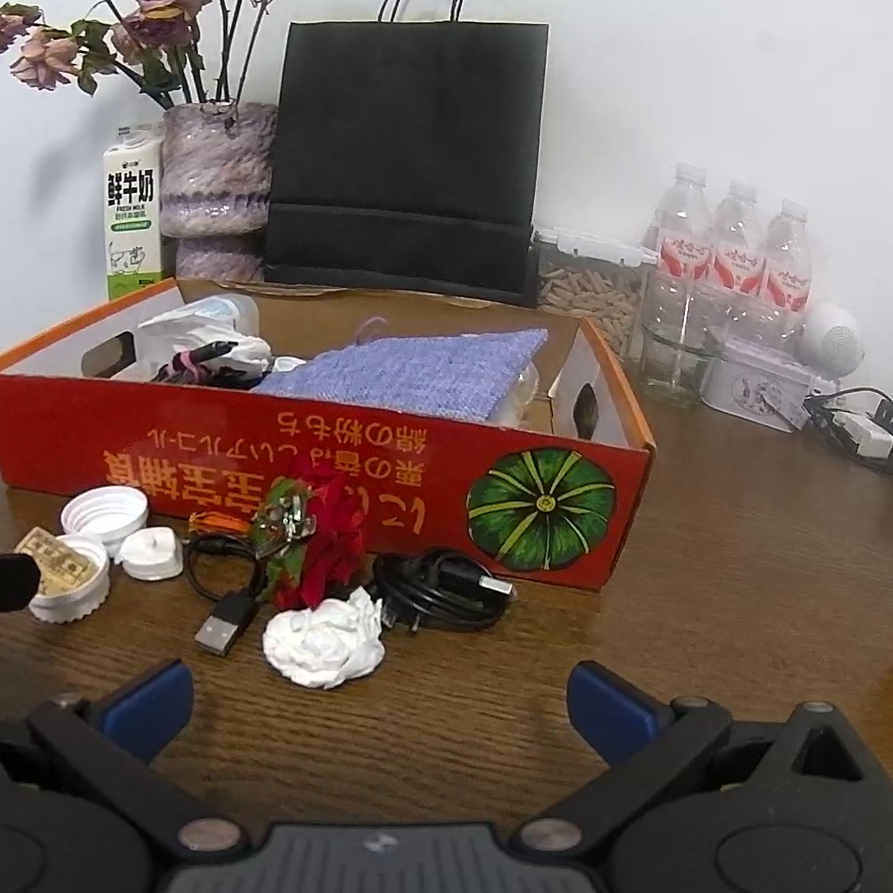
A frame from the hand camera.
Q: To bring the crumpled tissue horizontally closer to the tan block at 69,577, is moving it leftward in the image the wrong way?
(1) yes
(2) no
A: 2
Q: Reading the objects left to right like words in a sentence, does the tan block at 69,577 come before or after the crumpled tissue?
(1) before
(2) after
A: 1
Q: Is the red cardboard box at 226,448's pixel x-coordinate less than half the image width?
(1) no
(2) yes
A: 2
